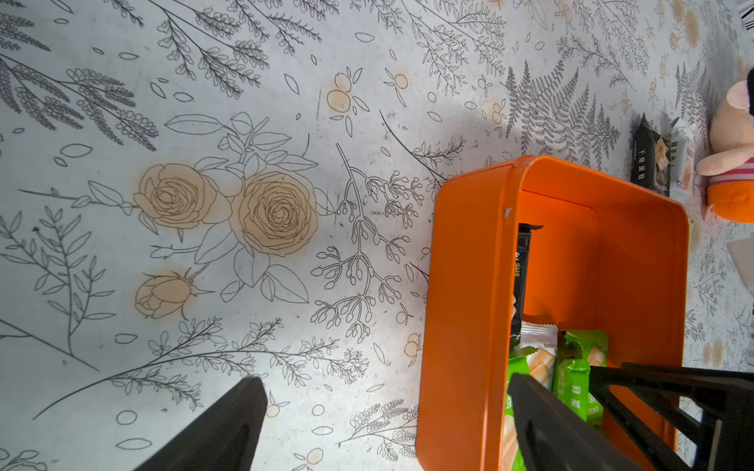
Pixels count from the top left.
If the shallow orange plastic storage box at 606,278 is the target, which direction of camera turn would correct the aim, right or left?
right
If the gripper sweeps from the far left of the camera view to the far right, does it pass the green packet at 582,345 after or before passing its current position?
after
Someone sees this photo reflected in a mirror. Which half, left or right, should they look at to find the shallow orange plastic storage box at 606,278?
left
